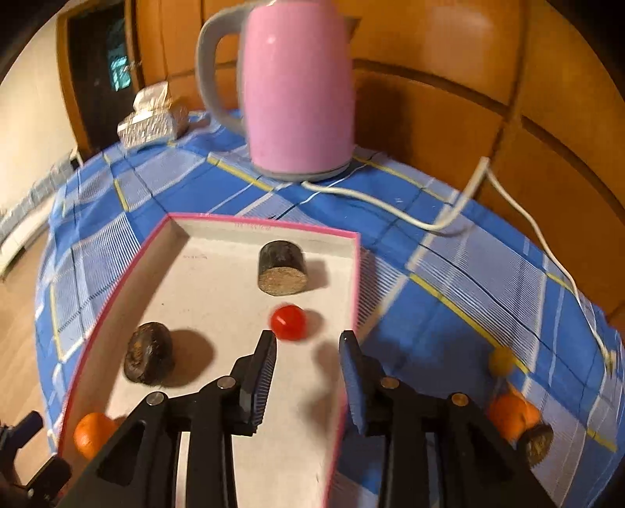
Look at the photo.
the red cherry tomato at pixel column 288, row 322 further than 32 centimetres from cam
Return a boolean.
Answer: false
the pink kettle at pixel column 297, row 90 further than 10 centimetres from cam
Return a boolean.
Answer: true
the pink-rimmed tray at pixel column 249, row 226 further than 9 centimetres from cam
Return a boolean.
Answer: true
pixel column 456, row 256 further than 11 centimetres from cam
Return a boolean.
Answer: true
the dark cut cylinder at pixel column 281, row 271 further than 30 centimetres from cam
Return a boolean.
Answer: false
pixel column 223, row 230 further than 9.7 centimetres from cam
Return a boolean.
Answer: true
